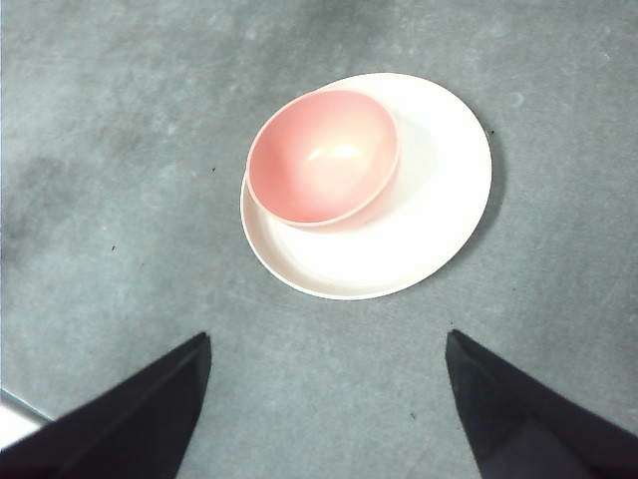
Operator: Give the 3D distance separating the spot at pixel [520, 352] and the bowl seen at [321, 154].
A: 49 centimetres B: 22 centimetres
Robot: B
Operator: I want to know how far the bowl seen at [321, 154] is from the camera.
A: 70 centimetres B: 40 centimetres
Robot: B
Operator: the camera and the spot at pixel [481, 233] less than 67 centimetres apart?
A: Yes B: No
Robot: A
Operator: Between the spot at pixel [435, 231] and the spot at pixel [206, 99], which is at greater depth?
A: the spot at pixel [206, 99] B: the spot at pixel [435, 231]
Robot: A
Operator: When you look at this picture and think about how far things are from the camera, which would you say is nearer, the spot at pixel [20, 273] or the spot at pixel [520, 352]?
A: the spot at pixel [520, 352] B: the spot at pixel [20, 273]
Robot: A
